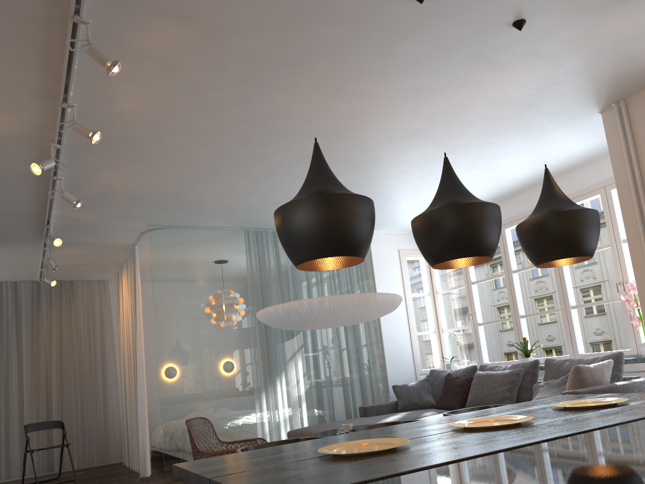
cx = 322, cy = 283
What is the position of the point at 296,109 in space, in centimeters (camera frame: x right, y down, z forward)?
(-18, -120, 384)

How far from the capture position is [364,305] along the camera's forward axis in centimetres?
502

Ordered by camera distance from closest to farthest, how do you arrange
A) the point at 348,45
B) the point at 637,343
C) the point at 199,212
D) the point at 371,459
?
the point at 371,459 → the point at 348,45 → the point at 637,343 → the point at 199,212

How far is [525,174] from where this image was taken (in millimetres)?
5832

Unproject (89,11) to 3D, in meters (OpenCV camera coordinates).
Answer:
(-1.10, -1.29, 2.63)

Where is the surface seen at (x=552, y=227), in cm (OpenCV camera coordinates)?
(114, -28, 276)

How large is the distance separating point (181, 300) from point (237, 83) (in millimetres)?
3189

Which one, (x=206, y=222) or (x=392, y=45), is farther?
(x=206, y=222)

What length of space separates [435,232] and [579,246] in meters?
0.83

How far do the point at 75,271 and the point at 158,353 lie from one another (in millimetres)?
2830

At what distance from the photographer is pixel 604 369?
14.5 ft

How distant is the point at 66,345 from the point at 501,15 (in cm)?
739

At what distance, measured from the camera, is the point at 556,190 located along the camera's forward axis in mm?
2906

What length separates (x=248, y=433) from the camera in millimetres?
6156

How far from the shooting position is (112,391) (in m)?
8.31

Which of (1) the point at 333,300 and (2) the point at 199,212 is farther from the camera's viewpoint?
(2) the point at 199,212

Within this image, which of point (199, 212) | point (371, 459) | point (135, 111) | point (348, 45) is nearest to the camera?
point (371, 459)

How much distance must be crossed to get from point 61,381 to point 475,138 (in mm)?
6597

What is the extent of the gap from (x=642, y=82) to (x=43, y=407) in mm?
8033

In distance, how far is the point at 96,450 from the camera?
8.05 m

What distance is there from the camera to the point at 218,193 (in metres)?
5.34

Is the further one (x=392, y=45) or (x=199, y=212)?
(x=199, y=212)

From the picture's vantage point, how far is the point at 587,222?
274 centimetres
